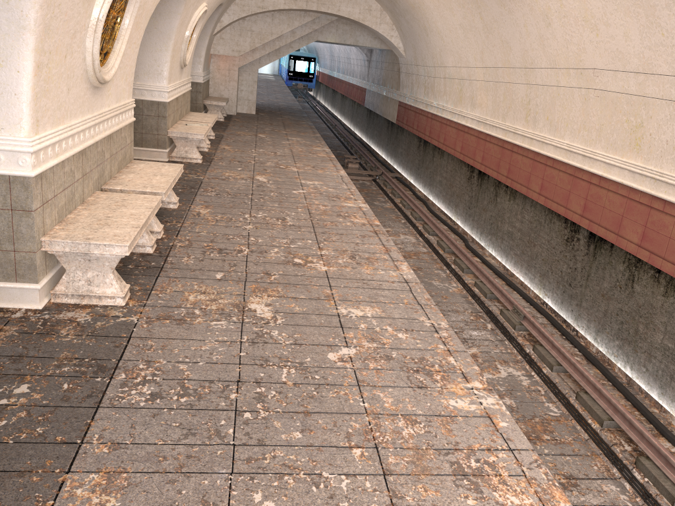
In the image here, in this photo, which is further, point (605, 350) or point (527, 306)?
point (527, 306)

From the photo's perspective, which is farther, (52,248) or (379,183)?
(379,183)

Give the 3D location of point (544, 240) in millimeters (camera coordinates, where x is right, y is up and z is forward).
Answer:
(2994, 186, 8468)

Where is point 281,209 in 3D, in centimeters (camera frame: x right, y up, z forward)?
(-74, 57, 765)

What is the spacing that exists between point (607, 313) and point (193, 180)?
19.4 ft

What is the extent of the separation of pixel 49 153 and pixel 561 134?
21.0ft

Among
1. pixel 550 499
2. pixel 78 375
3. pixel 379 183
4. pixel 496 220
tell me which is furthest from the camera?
pixel 379 183

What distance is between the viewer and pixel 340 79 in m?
30.3

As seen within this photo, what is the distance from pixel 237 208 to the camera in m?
7.47

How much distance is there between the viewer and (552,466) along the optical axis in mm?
4996

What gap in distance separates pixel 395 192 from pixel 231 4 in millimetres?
6565

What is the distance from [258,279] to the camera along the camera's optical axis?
524 centimetres

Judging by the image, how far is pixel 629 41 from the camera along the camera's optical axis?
615 centimetres

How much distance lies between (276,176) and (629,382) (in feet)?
19.6

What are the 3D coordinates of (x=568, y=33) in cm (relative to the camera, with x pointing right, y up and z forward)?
(288, 274, 728)

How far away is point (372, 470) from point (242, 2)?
48.1ft

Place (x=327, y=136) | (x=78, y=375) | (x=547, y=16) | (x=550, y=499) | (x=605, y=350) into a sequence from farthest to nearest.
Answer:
1. (x=327, y=136)
2. (x=547, y=16)
3. (x=605, y=350)
4. (x=78, y=375)
5. (x=550, y=499)

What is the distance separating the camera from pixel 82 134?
4993 mm

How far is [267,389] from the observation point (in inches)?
140

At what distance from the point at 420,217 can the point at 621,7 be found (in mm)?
6382

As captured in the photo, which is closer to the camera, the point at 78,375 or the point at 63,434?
the point at 63,434

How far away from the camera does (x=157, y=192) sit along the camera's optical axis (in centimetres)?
583

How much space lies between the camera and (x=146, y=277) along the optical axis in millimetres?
5002
